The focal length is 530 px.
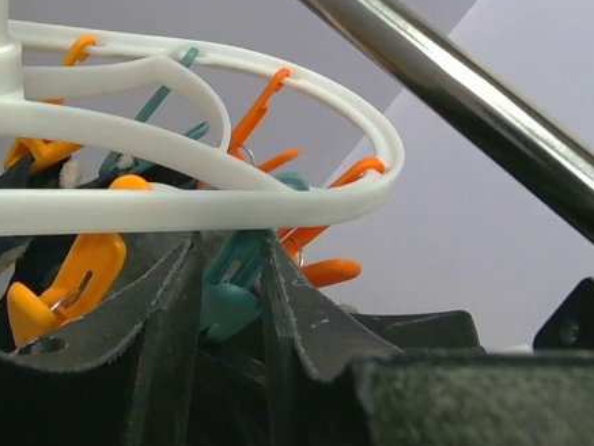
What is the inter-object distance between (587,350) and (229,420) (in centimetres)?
12.4

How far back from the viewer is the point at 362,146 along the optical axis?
83.4 cm

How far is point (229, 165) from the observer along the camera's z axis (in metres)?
0.154

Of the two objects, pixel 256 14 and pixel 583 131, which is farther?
pixel 583 131

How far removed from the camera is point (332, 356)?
0.242ft

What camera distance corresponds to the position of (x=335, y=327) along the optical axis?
8.8 centimetres

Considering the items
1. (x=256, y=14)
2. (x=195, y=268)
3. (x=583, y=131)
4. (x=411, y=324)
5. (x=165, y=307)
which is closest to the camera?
(x=165, y=307)

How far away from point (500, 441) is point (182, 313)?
9.4 centimetres

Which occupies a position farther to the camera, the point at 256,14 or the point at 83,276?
the point at 256,14

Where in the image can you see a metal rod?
(431,87)

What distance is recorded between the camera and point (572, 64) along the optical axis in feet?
2.199

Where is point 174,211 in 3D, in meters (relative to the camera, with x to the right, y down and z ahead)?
(-0.032, -0.003, 0.135)

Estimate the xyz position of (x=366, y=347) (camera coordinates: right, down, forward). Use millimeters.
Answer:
(10, 18, 79)

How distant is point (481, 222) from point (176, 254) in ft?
2.216

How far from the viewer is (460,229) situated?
2.489 feet

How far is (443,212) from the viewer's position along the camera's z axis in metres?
0.770

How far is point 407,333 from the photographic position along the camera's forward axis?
206 mm

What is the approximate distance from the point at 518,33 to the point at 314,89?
582mm
